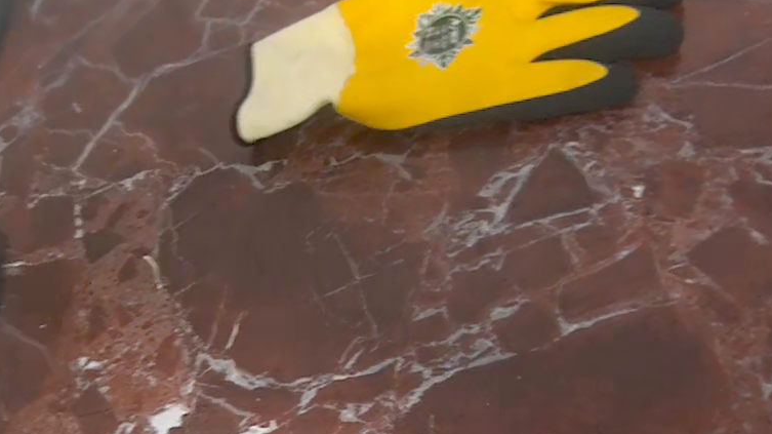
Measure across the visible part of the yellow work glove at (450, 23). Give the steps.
Real size: about 22.8 cm
Edge pixels: (263, 39), (674, 6)
Size in the image = sqrt((674 - 263)^2 + (39 - 6)^2) = 412 px
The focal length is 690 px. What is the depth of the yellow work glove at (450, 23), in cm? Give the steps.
Distance from the camera = focal length * real size / size in the image = 690 * 22.8 / 412 = 38.2 cm
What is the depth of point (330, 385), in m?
0.334
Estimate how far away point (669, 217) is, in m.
0.315
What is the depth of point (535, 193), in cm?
34.4
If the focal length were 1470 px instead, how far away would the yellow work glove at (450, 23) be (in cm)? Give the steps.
Distance from the camera = focal length * real size / size in the image = 1470 * 22.8 / 412 = 81.3 cm
